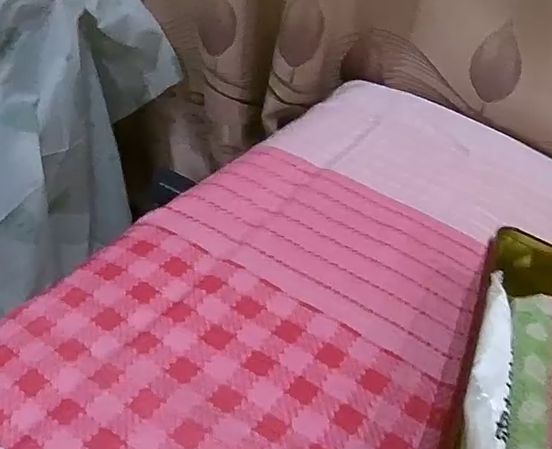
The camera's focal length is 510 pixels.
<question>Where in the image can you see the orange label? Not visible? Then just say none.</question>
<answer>none</answer>
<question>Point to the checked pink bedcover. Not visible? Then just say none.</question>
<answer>(179, 354)</answer>
